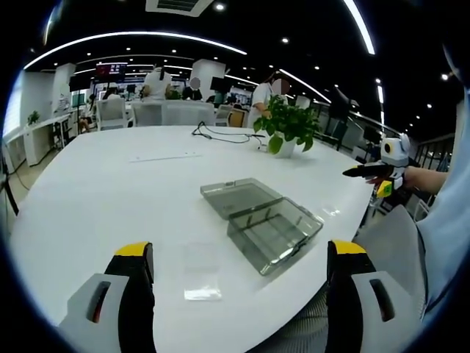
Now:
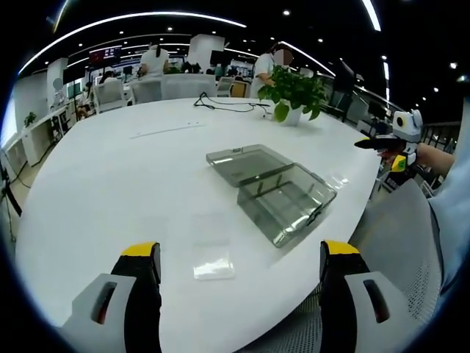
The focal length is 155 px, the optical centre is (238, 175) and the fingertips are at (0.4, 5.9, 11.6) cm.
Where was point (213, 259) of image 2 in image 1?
[203, 284]
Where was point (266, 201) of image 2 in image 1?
[254, 233]
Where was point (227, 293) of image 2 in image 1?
[214, 314]
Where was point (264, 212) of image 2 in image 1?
[251, 244]
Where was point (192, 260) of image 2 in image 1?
[183, 284]
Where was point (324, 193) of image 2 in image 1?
[312, 224]
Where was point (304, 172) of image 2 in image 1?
[292, 206]
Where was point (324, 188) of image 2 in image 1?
[312, 221]
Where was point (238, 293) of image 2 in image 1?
[225, 315]
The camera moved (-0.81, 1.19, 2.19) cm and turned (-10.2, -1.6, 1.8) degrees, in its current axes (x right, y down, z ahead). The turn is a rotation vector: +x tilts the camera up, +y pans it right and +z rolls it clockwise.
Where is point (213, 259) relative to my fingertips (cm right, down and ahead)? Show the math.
Same point in image 1: (203, 284)
Lens distortion: too large to triangulate
Depth by eye ≈ 17.9 cm
Right of the camera ≈ -3.3 cm
Down from the camera ≈ 10.9 cm
Offset = (right, down, depth) − fingertips = (-3.3, 10.9, 17.9) − (0.4, 5.9, 11.6) = (-3.7, 5.0, 6.3) cm
Between the fingers? no
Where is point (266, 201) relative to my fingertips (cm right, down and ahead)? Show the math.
Same point in image 1: (254, 233)
Lens distortion: small
With the camera's turn undone = (254, 233) rotated by (10.2, 1.6, -1.8) degrees = (259, 203)
Shift in x = 259 − 266 = -7 px, too small to triangulate
Depth by eye ≈ 28.0 cm
Right of the camera = (x − centre x) × depth / focal length = (266 − 238) × 28.0 / 155 = 5.1 cm
Down from the camera = (y − centre y) × depth / focal length = (201 − 175) × 28.0 / 155 = 4.7 cm
Offset = (right, down, depth) − fingertips = (5.1, 4.7, 28.0) − (0.4, 5.9, 11.6) = (4.7, -1.2, 16.4) cm
Between the fingers? no
